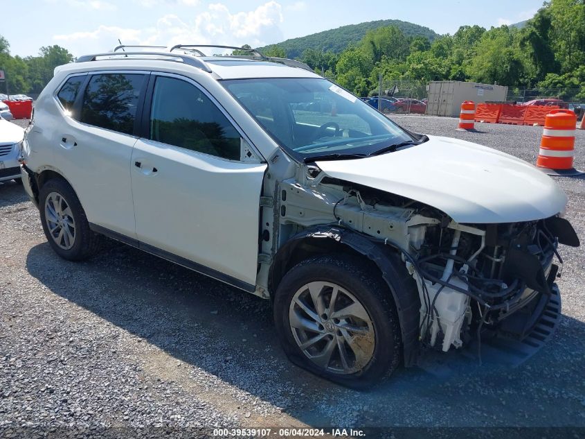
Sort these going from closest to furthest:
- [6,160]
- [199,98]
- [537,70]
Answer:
[199,98]
[6,160]
[537,70]

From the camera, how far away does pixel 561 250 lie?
517cm

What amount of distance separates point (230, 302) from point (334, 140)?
1674mm

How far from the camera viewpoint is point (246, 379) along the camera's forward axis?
311cm

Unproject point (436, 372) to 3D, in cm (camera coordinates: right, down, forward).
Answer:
(86, 91, 282)

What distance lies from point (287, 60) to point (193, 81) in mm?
1570

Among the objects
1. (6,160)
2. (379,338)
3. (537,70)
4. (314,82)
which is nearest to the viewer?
(379,338)

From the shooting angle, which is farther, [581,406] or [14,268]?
[14,268]

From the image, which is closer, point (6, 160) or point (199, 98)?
point (199, 98)

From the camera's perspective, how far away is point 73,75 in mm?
4668

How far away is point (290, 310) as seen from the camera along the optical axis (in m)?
3.10

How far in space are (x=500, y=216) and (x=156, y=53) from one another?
304cm

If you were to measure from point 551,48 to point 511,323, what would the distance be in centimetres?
6511

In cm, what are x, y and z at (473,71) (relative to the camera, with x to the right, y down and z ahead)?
(2410, -1968, 6266)

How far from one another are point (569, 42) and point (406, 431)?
218 ft

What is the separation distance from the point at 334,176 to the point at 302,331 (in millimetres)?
1042

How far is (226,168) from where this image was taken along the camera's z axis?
10.8ft

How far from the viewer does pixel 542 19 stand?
5769 centimetres

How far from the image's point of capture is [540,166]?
29.2ft

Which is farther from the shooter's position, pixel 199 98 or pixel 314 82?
pixel 314 82

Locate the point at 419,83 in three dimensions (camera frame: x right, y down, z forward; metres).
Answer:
(11.38, -12.19, 42.38)

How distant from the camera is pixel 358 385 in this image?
2.93m

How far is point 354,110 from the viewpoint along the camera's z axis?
4156 mm
